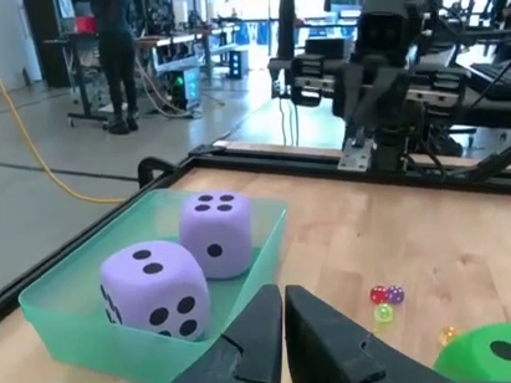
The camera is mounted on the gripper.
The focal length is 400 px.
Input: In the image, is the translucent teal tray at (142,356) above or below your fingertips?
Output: The translucent teal tray at (142,356) appears below the fingertips in the image.
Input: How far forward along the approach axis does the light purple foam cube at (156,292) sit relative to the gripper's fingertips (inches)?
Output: 7.7 in.
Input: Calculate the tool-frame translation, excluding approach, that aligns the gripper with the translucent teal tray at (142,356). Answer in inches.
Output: You'd move 3.5 in left and 5.7 in down.
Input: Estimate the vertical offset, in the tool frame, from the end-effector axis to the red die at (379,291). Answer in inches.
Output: Move the gripper 6.0 in down.
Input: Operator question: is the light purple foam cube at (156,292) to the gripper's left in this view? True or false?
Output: true
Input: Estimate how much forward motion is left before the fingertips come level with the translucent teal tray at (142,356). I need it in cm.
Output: Still 16.3 cm.
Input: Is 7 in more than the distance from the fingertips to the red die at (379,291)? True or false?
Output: false
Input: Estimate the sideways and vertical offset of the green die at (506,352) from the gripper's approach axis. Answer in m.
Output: Go 0.155 m right and 0.104 m down.
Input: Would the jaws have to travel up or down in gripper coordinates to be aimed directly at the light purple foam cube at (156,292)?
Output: Shift down.
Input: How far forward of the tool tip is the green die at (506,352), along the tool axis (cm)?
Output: 11.3 cm.
